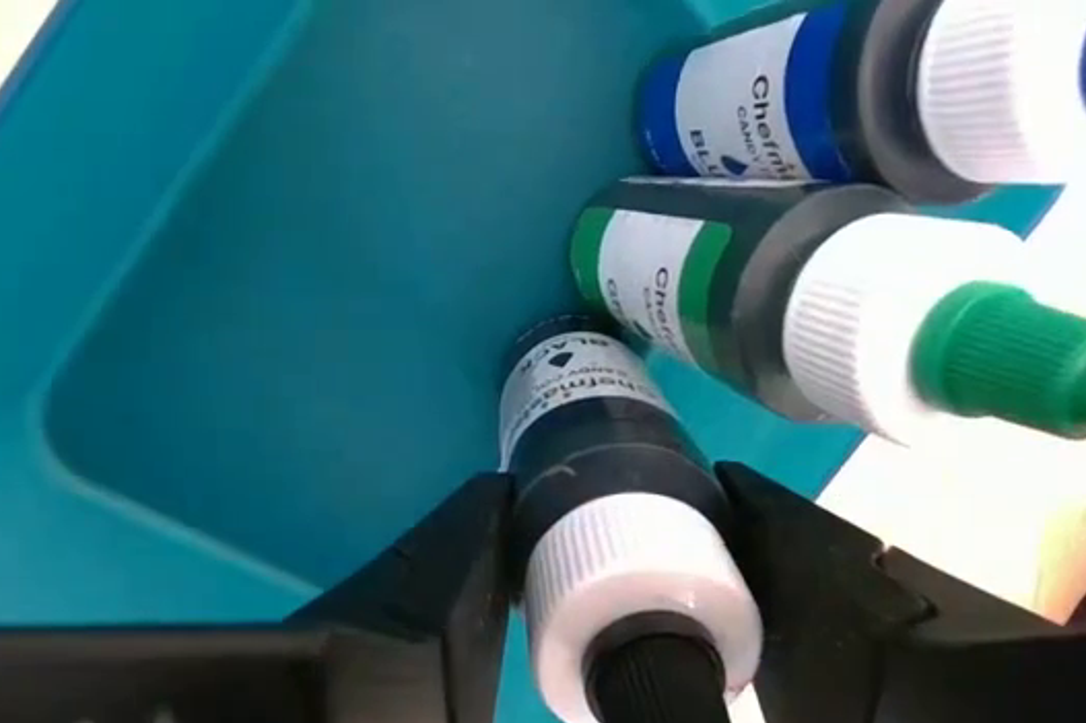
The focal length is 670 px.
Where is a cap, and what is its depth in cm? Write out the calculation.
Position in the image: (631, 557)
Endpoints: (529, 641), (738, 574)
Span in pixels = sqrt((738 - 529)^2 + (641 - 574)^2) = 219 px
Actual span: about 2.4 cm
Depth = focal length * actual span / span in pixels = 670 * 2.4 / 219 = 7.3 cm
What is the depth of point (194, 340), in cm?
12.9
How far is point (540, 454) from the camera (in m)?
0.09
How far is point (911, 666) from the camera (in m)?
0.06
